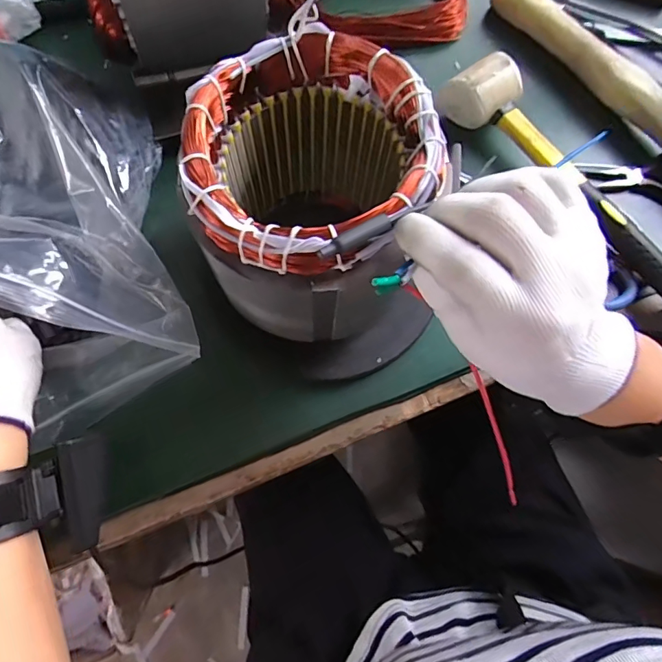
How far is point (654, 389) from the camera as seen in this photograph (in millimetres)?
248

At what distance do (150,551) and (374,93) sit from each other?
0.960m

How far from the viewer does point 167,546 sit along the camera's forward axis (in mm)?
986

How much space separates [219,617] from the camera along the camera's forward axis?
1000 millimetres

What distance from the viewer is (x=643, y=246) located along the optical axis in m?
0.386

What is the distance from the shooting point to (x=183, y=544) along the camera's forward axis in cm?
104.1

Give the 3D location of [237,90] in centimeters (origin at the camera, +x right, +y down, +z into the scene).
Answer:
(-5.4, -13.7, 25.0)

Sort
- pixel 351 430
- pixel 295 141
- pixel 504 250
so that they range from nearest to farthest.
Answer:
pixel 504 250 → pixel 295 141 → pixel 351 430

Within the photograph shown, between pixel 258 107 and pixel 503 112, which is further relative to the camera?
pixel 503 112

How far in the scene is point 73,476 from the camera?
287mm

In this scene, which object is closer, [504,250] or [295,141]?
[504,250]

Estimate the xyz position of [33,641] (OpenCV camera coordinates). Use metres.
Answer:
(-0.155, 0.160, 0.242)

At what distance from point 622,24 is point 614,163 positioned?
18.3cm

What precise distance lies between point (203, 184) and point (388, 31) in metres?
0.355

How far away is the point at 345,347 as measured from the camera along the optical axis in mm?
366

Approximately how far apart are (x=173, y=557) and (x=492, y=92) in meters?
1.039

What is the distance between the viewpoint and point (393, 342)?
368mm

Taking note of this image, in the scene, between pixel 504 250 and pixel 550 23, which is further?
pixel 550 23

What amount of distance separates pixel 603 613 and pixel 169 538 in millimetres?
815

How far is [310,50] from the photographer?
0.819ft

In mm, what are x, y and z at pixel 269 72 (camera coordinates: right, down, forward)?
(-36, -151, 257)

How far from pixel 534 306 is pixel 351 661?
0.377m

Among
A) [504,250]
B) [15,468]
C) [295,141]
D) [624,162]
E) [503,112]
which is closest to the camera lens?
[504,250]
